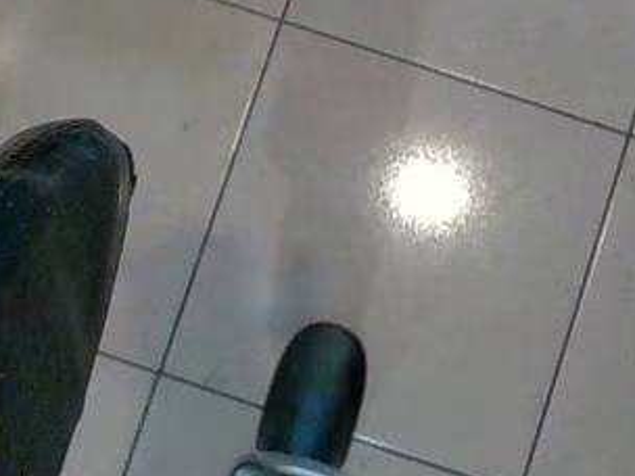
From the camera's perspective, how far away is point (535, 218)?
65.4 cm

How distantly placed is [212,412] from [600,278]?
31.4 centimetres

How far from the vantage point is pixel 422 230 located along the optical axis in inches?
25.79

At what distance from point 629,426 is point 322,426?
25.1cm

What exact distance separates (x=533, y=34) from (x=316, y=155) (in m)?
0.197

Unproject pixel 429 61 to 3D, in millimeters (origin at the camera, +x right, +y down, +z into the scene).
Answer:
(88, -140, 655)

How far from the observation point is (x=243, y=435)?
2.174 feet

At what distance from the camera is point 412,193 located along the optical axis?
0.656 metres

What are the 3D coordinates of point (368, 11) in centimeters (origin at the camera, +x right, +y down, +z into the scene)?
(4.1, -18.1, 65.7)

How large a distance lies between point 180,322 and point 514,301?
10.11 inches

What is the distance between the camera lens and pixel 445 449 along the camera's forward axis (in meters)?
0.657

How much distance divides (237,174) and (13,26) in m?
0.216

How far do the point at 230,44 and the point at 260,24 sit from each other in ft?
0.094

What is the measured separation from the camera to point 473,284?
0.656 meters

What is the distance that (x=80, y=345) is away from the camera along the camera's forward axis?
0.088 metres

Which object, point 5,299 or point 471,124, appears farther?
point 471,124

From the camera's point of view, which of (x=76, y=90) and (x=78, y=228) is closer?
(x=78, y=228)

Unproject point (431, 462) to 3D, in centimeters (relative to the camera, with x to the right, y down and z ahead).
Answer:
(8.6, 16.6, 65.8)

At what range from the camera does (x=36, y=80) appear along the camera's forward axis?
26.38 inches

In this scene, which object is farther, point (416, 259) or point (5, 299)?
point (416, 259)

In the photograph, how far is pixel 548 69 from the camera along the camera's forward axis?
0.652 m
